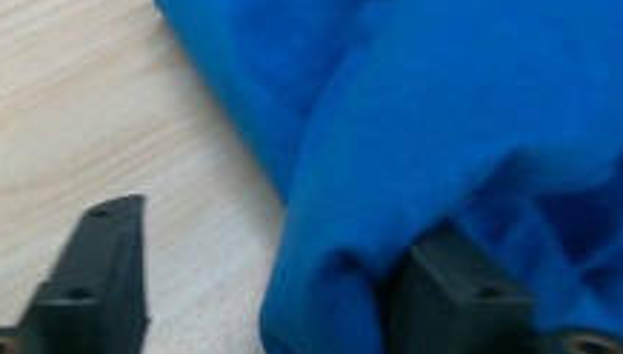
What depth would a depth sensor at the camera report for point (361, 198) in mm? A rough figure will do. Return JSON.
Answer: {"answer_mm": 89}
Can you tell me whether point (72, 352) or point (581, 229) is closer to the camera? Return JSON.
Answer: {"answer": "point (72, 352)"}
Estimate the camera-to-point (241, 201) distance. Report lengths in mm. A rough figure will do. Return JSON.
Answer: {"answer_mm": 164}
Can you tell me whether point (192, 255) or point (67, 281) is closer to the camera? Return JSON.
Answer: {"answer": "point (67, 281)"}
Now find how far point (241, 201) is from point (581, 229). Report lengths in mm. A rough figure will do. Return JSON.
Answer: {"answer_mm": 85}
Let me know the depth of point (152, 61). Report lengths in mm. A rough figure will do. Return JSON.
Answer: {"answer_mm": 191}
